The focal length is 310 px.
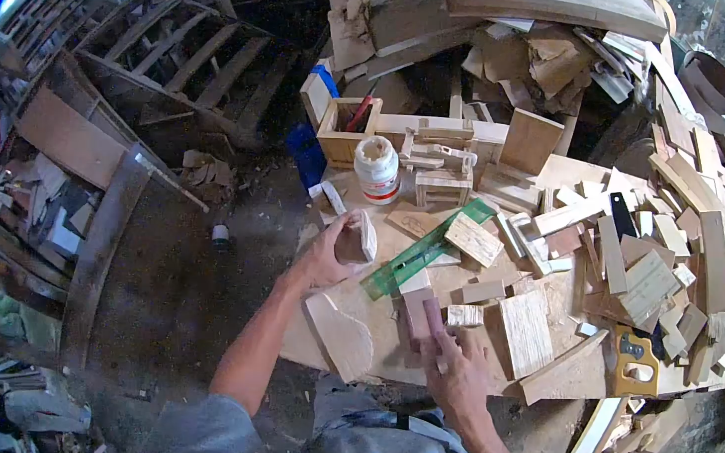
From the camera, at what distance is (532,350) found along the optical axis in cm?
42.1

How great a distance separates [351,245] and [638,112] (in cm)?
102.4

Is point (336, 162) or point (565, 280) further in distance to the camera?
point (336, 162)

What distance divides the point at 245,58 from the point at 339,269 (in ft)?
6.792

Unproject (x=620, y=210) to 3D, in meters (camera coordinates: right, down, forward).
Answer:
(0.507, -0.036, 0.447)

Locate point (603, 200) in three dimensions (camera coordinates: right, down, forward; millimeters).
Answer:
(493, -58, 486)

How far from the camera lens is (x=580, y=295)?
45.0 cm

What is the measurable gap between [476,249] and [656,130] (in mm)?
706

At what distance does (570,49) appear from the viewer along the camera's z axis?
0.631 metres

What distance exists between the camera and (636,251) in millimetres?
390

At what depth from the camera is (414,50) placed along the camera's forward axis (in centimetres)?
81.1

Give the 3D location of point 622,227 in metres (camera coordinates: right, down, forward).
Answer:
(0.497, -0.001, 0.431)

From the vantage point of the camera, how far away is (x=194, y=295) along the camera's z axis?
1.477 metres

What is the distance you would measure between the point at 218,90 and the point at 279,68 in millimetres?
467

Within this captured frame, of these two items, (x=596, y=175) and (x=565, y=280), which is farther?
(x=596, y=175)

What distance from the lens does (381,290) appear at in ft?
1.723

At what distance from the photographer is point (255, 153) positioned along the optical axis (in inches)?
72.85

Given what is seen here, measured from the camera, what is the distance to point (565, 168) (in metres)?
0.562

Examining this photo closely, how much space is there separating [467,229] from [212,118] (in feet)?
6.254

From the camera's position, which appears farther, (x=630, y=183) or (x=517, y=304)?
(x=630, y=183)

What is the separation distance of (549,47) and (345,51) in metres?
0.707
